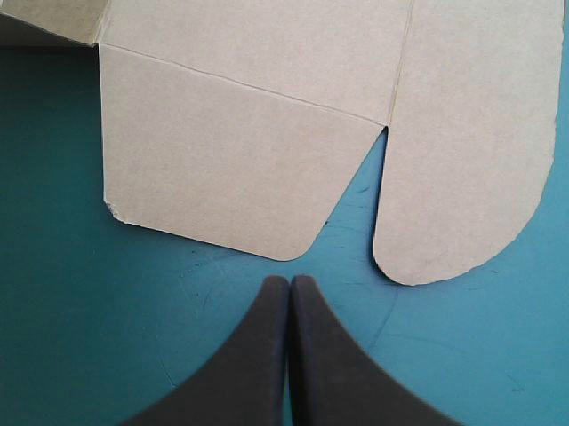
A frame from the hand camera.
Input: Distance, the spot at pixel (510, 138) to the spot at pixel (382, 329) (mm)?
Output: 133 mm
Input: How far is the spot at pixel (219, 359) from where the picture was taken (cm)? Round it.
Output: 8 cm
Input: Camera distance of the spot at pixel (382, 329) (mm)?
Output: 243 mm
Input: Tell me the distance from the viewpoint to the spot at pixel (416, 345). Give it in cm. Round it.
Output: 24 cm
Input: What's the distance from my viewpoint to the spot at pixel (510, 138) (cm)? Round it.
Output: 26 cm
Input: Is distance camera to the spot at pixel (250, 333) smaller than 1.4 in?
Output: no
